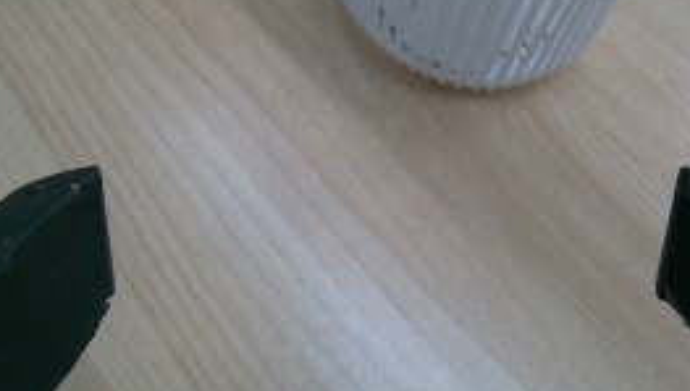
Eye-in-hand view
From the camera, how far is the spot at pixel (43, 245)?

7.1 cm

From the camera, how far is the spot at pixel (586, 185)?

21.7 cm

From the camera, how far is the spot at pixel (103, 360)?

17.7 cm

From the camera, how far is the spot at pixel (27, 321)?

6.9 cm

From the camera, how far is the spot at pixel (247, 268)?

19.4 cm

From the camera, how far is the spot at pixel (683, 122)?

23.3 cm

